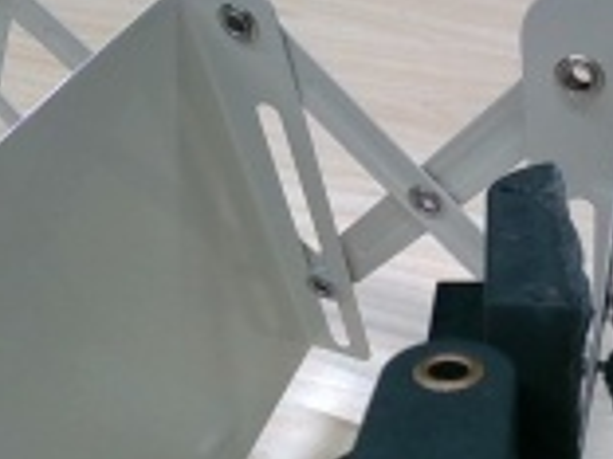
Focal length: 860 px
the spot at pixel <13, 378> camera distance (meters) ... 0.175
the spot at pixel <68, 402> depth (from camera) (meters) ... 0.191
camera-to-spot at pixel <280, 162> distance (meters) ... 0.393
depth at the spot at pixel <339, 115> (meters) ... 0.198
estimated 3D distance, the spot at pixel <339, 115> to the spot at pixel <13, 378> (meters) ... 0.083
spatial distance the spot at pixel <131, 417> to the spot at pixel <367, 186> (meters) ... 0.184
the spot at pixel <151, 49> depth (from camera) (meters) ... 0.190
